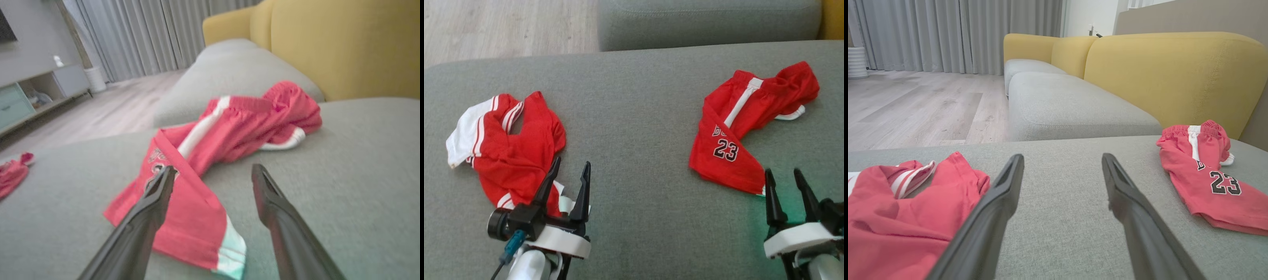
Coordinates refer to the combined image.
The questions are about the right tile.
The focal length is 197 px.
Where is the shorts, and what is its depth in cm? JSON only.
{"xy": [1210, 184], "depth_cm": 25.2}
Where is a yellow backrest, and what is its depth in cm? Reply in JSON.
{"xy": [1177, 75], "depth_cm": 74.3}
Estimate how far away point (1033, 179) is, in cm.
28.0
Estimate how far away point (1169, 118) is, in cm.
77.7
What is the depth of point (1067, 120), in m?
0.647
